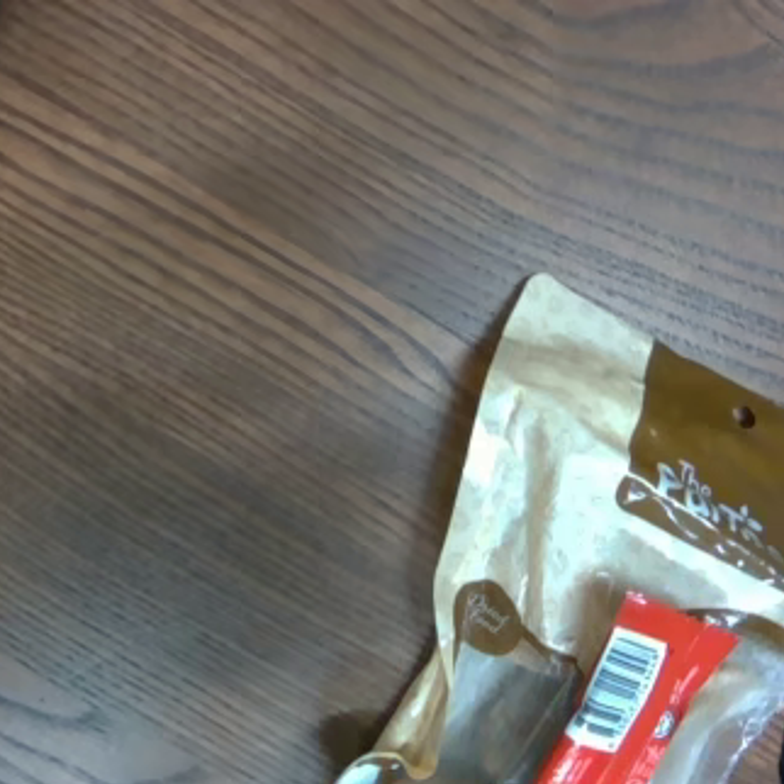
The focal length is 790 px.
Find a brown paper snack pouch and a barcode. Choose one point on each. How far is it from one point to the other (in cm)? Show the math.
Brown paper snack pouch: pixel (651, 485), depth ≈ 21.3 cm
Barcode: pixel (636, 653), depth ≈ 20.3 cm
Offset in the image plane ≈ 4.4 cm
Depth offset = 21.3 - 20.3 = 1.0 cm
Distance = √(offset in the image plane² + depth offset²) = √(4.4² + 1.0²) = 4.5 cm
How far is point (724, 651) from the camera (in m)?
0.207
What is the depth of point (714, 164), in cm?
23.9
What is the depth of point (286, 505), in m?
0.251
